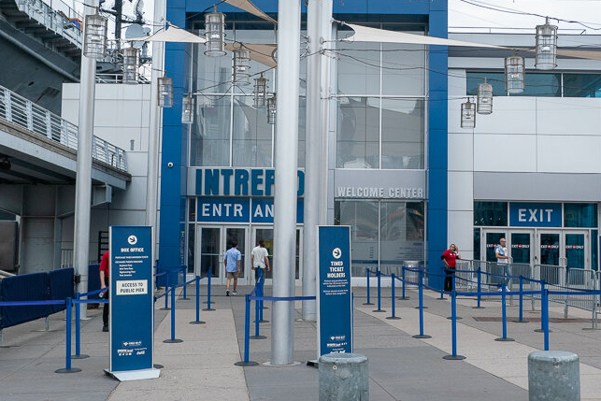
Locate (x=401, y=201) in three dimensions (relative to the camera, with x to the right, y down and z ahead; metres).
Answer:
(3.82, 0.03, 30.56)

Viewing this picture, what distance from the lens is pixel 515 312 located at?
20774mm

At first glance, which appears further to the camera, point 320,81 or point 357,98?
point 357,98

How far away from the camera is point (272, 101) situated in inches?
822

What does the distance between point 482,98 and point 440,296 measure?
8.21m

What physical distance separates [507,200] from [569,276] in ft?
32.0

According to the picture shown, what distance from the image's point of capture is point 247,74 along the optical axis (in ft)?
56.1

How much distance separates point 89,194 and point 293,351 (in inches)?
323

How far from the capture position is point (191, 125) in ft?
102

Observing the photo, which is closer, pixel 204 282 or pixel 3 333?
pixel 3 333

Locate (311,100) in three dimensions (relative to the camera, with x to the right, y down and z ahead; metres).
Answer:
(0.25, -2.20, 17.81)

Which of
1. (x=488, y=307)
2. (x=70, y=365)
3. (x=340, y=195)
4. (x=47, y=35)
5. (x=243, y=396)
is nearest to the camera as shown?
(x=243, y=396)

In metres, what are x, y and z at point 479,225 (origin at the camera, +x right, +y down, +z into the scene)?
(6.82, 0.96, 30.79)

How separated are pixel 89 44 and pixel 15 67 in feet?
105

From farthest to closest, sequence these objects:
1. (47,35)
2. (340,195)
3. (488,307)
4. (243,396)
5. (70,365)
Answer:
(47,35)
(340,195)
(488,307)
(70,365)
(243,396)

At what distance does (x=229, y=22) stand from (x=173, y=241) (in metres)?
8.53

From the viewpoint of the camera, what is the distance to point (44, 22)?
133 feet

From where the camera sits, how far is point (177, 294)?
2642cm

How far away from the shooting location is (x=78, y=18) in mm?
41501

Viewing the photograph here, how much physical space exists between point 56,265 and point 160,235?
3743 millimetres

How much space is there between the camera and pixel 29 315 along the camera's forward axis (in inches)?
652

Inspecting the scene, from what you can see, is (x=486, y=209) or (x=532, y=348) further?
(x=486, y=209)

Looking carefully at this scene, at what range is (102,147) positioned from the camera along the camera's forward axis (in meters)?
30.3
